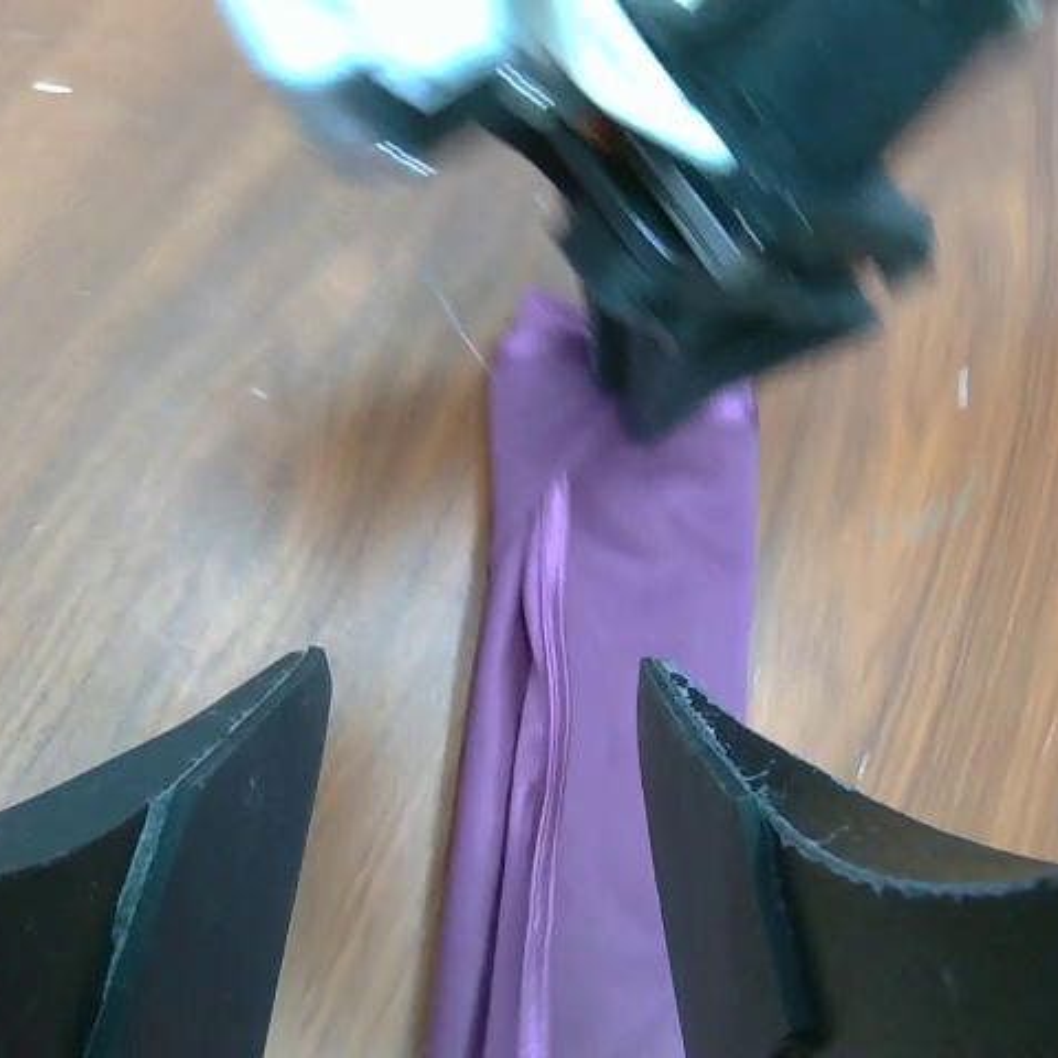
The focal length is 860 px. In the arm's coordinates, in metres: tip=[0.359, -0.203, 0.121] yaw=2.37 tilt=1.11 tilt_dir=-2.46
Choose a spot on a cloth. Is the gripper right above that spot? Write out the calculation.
Cloth: pixel (624, 541)
Where the gripper would land: (410, 712)
Offset right in the image ≈ 0.065 m
Offset up in the image ≈ 0.054 m
Image right, in the arm's axes = (cos(yaw), sin(yaw)) = (cos(2.37), sin(2.37)) = (-0.717, 0.697)
Image up, in the arm's axes = (-sin(yaw), cos(yaw)) = (-0.697, -0.717)
Move = offset right × image right + offset up × image up = 0.065 × (-0.717, 0.697) + 0.054 × (-0.697, -0.717) = (-0.084, 0.007) m
Goal = tip + move = (0.359, -0.203) + (-0.084, 0.007) = (0.275, -0.196) m
Distance to move = √((-0.084)² + 0.007²) = 0.084 m
Lined up (within 0.02 m)? 0.084 ≥ 0.02, so no
